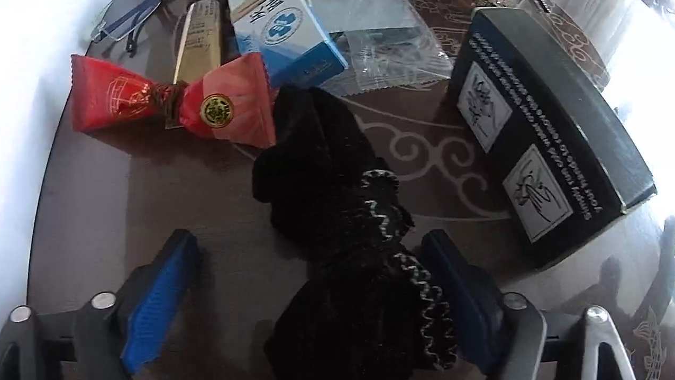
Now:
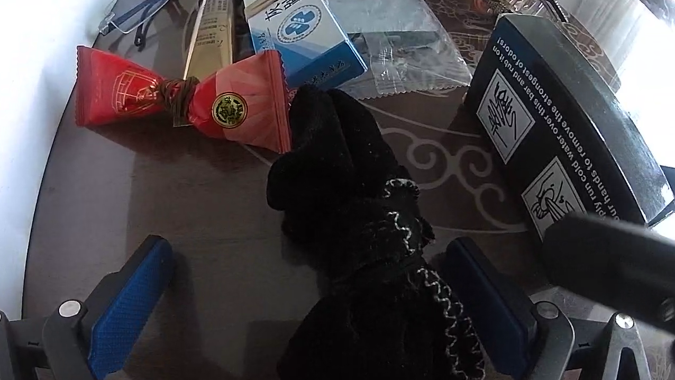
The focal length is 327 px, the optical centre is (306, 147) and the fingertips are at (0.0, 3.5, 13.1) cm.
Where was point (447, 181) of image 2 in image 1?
[429, 172]
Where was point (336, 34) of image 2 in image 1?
[317, 34]
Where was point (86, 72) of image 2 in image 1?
[81, 80]
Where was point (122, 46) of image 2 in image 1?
[114, 52]
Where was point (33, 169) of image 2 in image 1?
[34, 172]
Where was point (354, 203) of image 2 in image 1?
[332, 193]
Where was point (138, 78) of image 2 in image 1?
[131, 83]
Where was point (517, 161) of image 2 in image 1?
[497, 150]
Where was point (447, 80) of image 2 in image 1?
[429, 74]
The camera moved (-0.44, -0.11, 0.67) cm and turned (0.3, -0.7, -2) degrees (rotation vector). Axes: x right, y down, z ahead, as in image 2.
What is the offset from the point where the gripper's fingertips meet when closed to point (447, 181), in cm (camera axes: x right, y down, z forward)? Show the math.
In image 1: (429, 172)
Lens distortion: too large to triangulate
Estimated depth ≈ 13.0 cm
Right of the camera ≈ 6.0 cm
Down from the camera ≈ 1.5 cm
From the fingertips = (right, down, depth) − fingertips = (6.0, 1.5, 13.0) − (0.0, 3.5, 13.1) = (6.0, -2.0, -0.1) cm
Is that point where the fingertips would close? no
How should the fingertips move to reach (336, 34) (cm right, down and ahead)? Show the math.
In image 1: (317, 34)
Lens distortion: too large to triangulate
Estimated depth ≈ 12.6 cm
Right of the camera ≈ 1.2 cm
Down from the camera ≈ -4.6 cm
From the fingertips = (right, down, depth) − fingertips = (1.2, -4.6, 12.6) − (0.0, 3.5, 13.1) = (1.2, -8.1, -0.5) cm
Is that point where the fingertips would close? no
